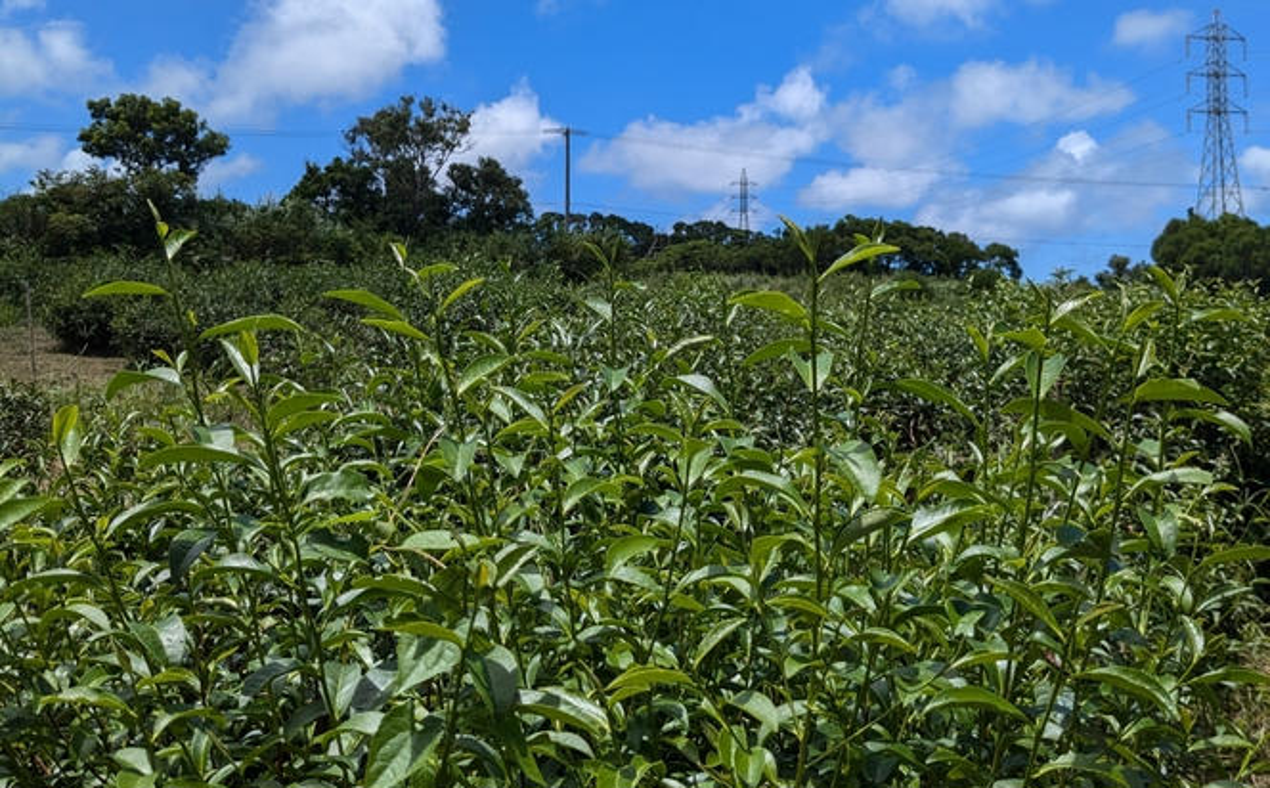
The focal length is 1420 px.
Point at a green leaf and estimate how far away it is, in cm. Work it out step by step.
Location: (190, 456)
Edge pixels: (142, 458), (243, 456)
Apparent size = √((243 - 142)² + (458 - 456)²) = 101 px
Real size ≈ 7.0 cm
Distance from the camera = focal length · real size / apparent size = 1420 · 7.0 / 101 = 98.4 cm
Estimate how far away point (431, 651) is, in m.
0.864
